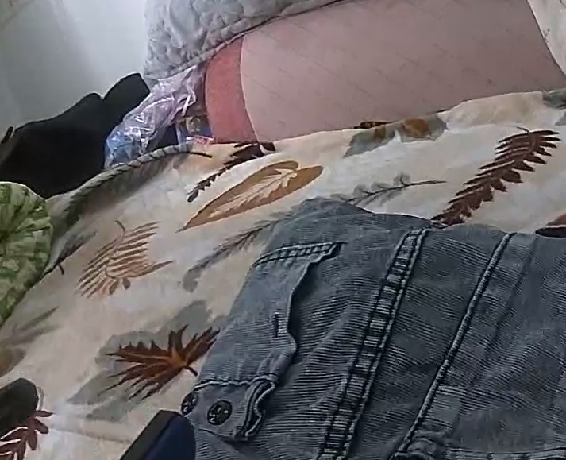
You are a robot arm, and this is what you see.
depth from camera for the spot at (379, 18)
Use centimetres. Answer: From the viewpoint of this photo, the spot at (379, 18) is 60.3 cm away.
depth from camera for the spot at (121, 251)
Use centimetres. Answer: From the viewpoint of this photo, the spot at (121, 251) is 60.6 cm away.
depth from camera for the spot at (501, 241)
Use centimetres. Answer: From the viewpoint of this photo, the spot at (501, 241) is 22.9 cm away.
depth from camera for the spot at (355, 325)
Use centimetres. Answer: From the viewpoint of this photo, the spot at (355, 325) is 21.2 cm away.
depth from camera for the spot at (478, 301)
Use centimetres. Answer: From the viewpoint of this photo, the spot at (478, 301) is 21.2 cm away.
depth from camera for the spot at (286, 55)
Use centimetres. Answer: From the viewpoint of this photo, the spot at (286, 55) is 67.0 cm away.
